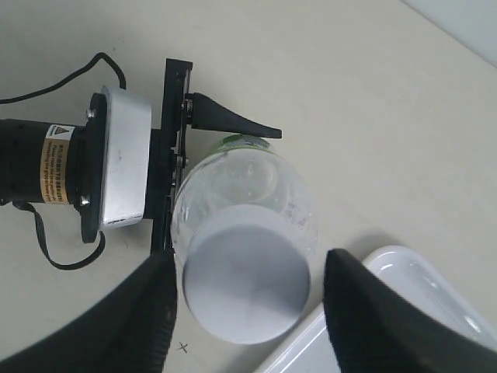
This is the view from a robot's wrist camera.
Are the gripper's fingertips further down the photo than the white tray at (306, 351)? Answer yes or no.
No
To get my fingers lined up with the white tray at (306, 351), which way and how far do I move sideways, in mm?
47 millimeters right
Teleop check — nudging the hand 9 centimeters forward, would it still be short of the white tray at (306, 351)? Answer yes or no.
Yes
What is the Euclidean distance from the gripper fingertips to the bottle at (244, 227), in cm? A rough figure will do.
2 centimeters
